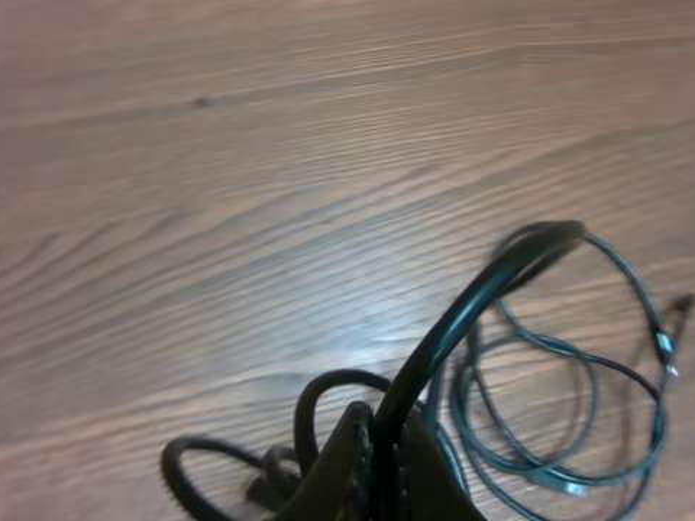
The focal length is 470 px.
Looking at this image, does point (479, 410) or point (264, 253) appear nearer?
point (479, 410)

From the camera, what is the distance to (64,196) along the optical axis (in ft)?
1.104

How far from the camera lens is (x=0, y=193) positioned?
1.098 feet

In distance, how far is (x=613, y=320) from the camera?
32.6 centimetres

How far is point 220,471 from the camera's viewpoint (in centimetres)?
28.2

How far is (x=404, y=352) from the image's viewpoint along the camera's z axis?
0.311 meters

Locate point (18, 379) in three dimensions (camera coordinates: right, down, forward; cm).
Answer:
(-19.4, 7.1, 29.5)

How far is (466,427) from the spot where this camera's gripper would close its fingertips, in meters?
0.223

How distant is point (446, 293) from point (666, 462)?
185mm

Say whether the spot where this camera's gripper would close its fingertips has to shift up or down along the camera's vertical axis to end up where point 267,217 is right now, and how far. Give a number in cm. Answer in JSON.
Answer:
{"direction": "up", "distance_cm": 6.4}

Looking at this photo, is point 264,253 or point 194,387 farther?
point 264,253

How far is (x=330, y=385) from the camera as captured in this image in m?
0.301

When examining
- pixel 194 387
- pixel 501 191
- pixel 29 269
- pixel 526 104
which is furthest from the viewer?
pixel 526 104

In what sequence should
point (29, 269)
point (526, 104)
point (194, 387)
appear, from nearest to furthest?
point (194, 387)
point (29, 269)
point (526, 104)

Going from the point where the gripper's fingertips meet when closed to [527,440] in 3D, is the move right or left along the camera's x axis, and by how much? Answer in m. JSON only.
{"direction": "right", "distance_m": 0.109}

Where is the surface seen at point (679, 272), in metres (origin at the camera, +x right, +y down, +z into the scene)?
(0.258, 0.010, 0.342)

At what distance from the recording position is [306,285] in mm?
323

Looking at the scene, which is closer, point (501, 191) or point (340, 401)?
point (340, 401)

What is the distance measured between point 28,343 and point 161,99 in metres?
0.192

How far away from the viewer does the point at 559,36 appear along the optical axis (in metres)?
0.416

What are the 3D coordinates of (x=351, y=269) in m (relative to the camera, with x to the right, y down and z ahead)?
(0.003, 0.007, 0.328)

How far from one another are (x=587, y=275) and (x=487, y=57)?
20.8 centimetres

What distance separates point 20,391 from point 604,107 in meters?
0.476

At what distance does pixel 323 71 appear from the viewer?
38.5 cm

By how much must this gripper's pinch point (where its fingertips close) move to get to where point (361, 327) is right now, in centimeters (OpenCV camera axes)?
(0.2, 1.1, 22.0)

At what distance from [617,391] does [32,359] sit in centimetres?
37.6

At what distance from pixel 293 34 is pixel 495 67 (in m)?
0.175
